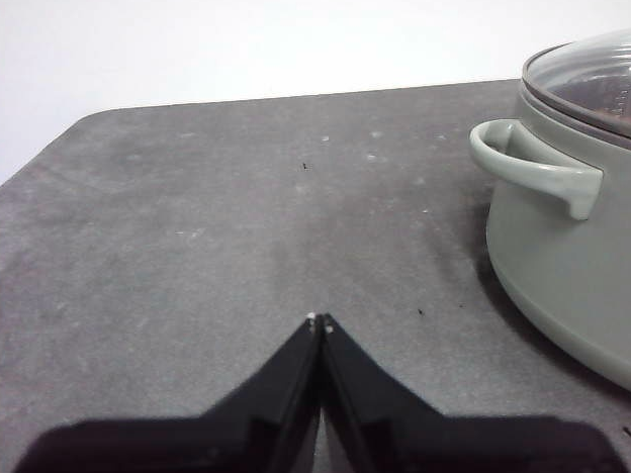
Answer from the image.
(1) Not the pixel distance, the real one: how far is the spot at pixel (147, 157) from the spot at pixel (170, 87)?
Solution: 8.3 inches
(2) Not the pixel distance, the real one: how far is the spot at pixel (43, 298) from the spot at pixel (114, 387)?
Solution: 4.6 inches
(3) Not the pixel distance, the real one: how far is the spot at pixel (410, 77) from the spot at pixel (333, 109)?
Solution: 6.1 inches
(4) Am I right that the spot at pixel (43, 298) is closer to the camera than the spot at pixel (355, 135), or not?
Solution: Yes
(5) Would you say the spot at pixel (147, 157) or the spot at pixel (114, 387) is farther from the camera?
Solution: My answer is the spot at pixel (147, 157).
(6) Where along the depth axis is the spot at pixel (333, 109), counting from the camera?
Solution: That's 25.9 inches.
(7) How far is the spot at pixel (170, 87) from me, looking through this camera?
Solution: 27.9 inches from the camera.
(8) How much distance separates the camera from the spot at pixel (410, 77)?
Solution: Approximately 28.4 inches.
